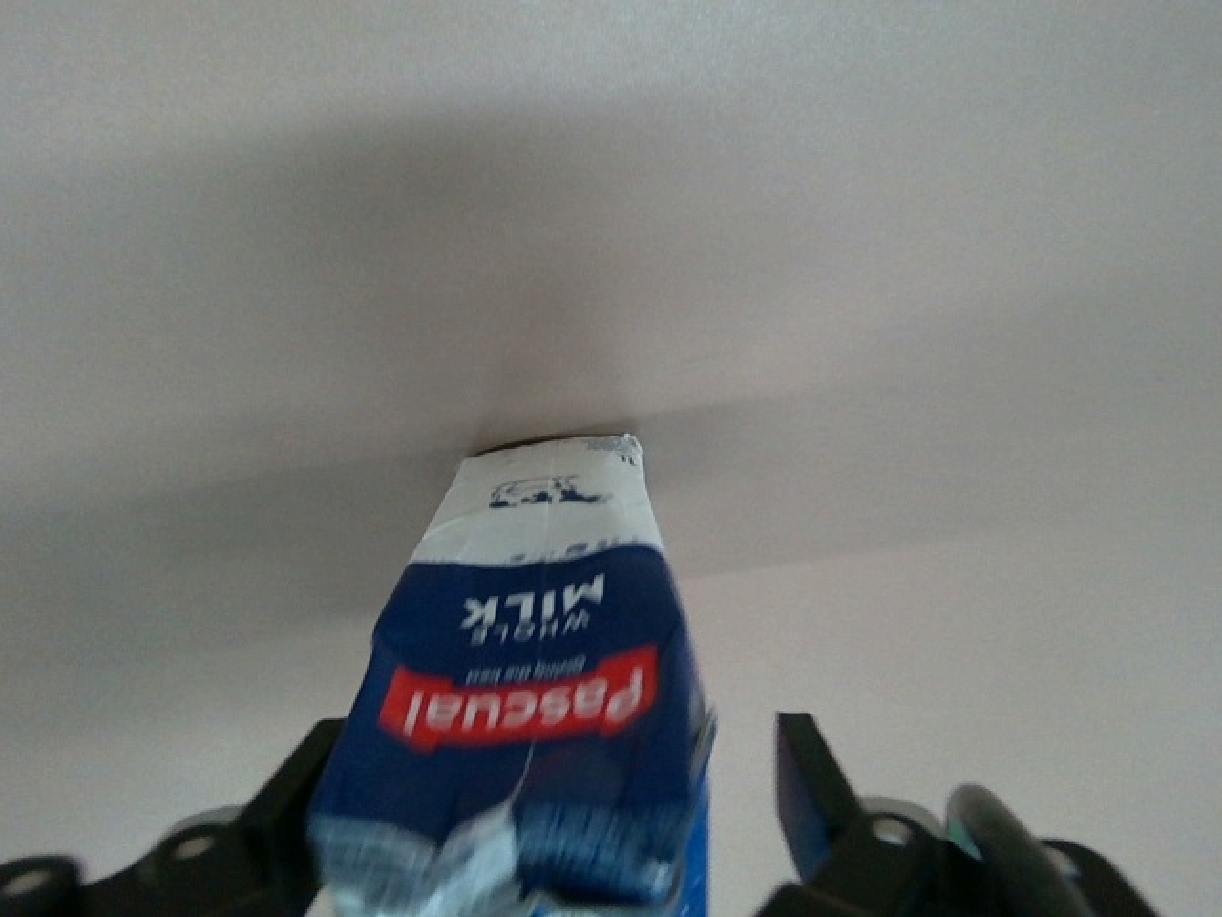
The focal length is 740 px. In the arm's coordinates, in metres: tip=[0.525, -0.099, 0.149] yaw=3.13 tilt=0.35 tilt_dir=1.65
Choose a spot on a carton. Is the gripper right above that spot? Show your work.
Carton: at (537, 709)
Going straight down, the gripper lands at: (571, 455)
Error right in the picture ≈ -0.004 m
Error up in the picture ≈ 0.028 m (measured parallel to the ground, though from here the point appears below the landing spot)
Picture right, in the arm's axes = (cos(yaw), sin(yaw)) = (cos(3.13), sin(3.13)) = (-1.000, 0.012)
Picture up, in the arm's axes = (-sin(yaw), cos(yaw)) = (-0.012, -1.000)
Move = error right × picture right + error up × picture up = -0.004 × (-1.000, 0.012) + 0.028 × (-0.012, -1.000) = (0.004, -0.028) m
Goal = tip + move = (0.525, -0.099) + (0.004, -0.028) = (0.529, -0.127) m
Length of the move = √(0.004² + (-0.028)²) = 0.028 m
Lined up (within 0.02 m)? 0.028 ≥ 0.02, so no
